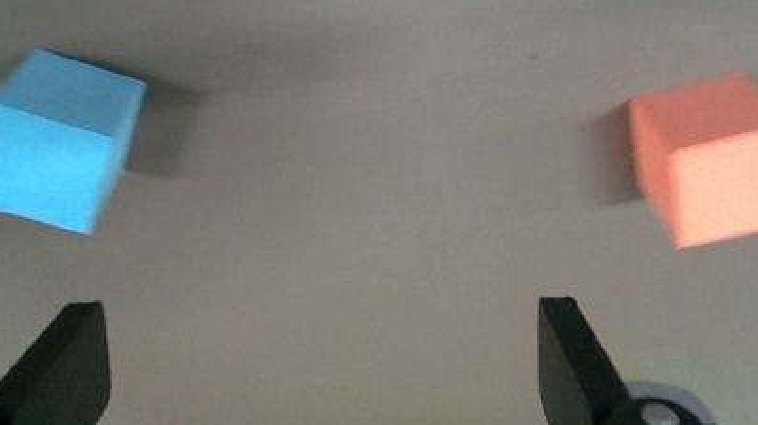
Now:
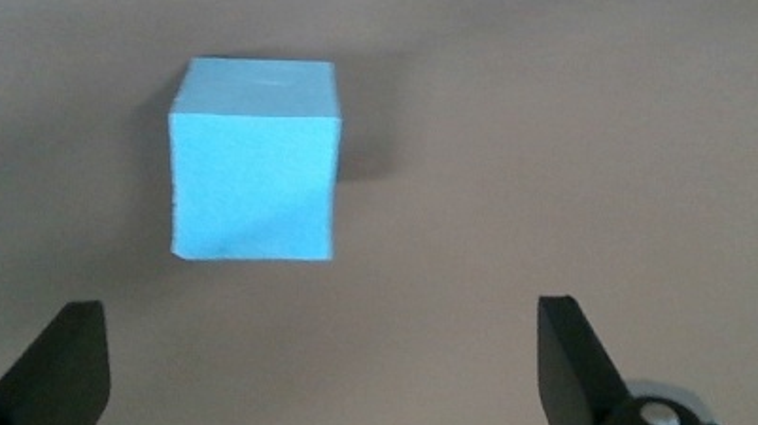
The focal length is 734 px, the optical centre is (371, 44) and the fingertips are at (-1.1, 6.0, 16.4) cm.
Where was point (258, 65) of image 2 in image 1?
[83, 70]
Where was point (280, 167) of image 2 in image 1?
[62, 159]
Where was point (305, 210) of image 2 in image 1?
[74, 194]
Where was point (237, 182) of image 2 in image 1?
[27, 160]
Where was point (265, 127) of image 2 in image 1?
[55, 128]
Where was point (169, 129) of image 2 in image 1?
out of view
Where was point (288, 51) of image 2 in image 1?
[113, 64]
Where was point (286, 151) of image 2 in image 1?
[68, 149]
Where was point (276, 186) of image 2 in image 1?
[56, 171]
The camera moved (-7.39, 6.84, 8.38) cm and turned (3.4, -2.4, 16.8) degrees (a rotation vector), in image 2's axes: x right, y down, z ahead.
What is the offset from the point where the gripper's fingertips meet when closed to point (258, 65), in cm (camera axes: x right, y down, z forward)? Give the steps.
Same point in image 1: (83, 70)
Lens distortion: small
With the camera's turn undone = (83, 70) rotated by (-3.4, 2.4, -16.8) degrees = (141, 190)
Shift in y = 190 - 65 = 125 px
Pixels from centre = 190 - 44 = 146 px
Depth = (focal length × move down - pixels from centre × move ahead) / shift = (734 × 6.84 - 146 × 8.38) / 125 = (5020.56 - 1223.48) / 125 = 3797.08 / 125 = 30.4 cm
Right of the camera = (x - centre x) × depth / focal length = (258 - 371) × 30.4 / 734 = -4.7 cm
Down from the camera = (y - centre y) × depth / focal length = (65 - 44) × 30.4 / 734 = 0.9 cm
From the fingertips = (right, down, depth) - fingertips = (-4.7, 0.9, 30.4) - (-1.1, 6.0, 16.4) = (-3.6, -5.1, 14.0) cm
Between the fingers? no
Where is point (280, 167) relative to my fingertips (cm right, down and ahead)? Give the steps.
Same point in image 1: (62, 159)
Lens distortion: small
With the camera's turn undone = (62, 159) rotated by (-3.4, 2.4, -16.8) degrees = (145, 282)
Shift in x = 145 - 280 = -135 px
Pixels from centre = 145 - 371 = -226 px
Depth = (focal length × move right - pixels from centre × move ahead) / shift = (734 × (-7.39) - (-226) × 8.38) / (-135) = (-5424.26 - (-1893.88)) / (-135) = -3530.38 / (-135) = 26.2 cm
Right of the camera = (x - centre x) × depth / focal length = (280 - 371) × 26.2 / 734 = -3.2 cm
Down from the camera = (y - centre y) × depth / focal length = (167 - 44) × 26.2 / 734 = 4.4 cm
From the fingertips = (right, down, depth) - fingertips = (-3.2, 4.4, 26.2) - (-1.1, 6.0, 16.4) = (-2.1, -1.6, 9.8) cm
Between the fingers? no
